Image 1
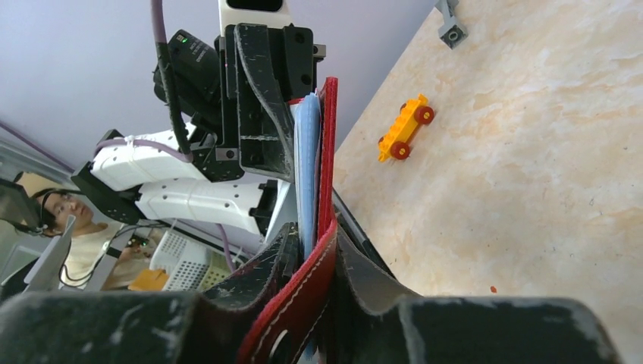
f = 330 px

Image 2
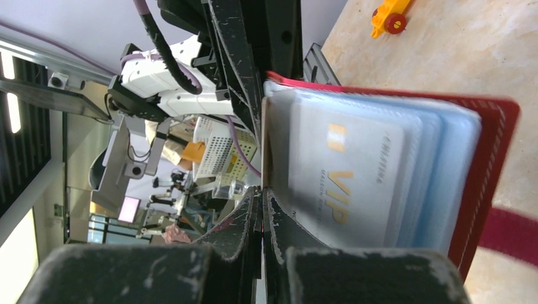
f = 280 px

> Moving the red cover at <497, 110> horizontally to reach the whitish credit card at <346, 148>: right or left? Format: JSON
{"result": "left"}
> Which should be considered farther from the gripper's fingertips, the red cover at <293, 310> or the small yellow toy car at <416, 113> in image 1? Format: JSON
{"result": "small yellow toy car"}
